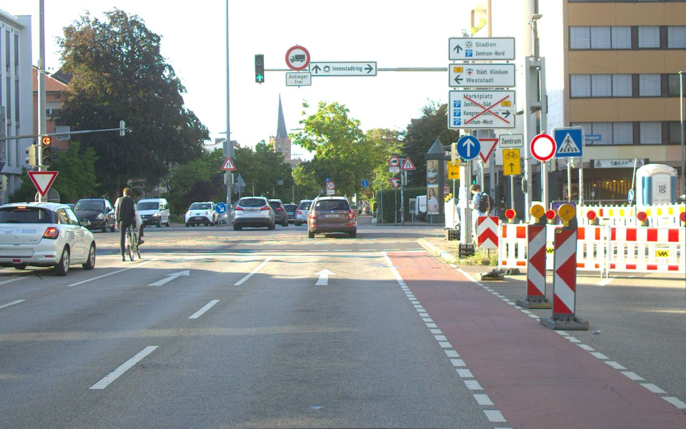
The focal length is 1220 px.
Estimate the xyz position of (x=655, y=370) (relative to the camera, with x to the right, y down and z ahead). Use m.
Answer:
(2.92, 1.47, 11.34)

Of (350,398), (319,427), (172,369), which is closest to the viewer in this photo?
(319,427)

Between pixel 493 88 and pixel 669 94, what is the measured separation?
40.1 meters

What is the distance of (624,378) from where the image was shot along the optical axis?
1073 centimetres

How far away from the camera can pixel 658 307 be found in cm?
1824

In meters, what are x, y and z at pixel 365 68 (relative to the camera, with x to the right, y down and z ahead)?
(0.72, -4.07, 35.32)

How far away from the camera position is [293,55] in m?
34.8

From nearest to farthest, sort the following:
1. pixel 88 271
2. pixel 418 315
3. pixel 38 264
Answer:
pixel 418 315 → pixel 38 264 → pixel 88 271

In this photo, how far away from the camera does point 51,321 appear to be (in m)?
15.6

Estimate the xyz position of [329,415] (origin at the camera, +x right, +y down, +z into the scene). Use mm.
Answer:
(-78, 1483, 8904)

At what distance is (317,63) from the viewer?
35253 millimetres

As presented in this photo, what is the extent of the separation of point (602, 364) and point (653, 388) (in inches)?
53.2

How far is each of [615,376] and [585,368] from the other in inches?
15.5

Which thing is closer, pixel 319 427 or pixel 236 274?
pixel 319 427

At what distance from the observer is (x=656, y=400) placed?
31.4ft

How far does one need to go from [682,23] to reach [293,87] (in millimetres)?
43585

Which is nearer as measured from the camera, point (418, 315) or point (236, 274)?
point (418, 315)

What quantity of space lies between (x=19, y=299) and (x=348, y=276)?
7558 mm

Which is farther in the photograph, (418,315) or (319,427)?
(418,315)

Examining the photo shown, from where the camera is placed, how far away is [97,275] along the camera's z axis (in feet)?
81.6

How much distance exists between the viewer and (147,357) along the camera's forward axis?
39.0 feet

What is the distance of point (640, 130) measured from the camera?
72.3m

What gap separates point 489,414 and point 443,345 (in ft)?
13.3
